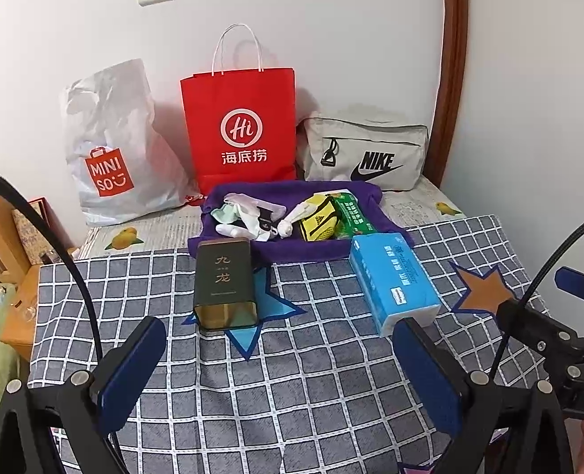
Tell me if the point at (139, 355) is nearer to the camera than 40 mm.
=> no
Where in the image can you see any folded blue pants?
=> not found
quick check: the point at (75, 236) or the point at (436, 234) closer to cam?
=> the point at (436, 234)
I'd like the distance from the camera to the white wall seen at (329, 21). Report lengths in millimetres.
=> 527 mm
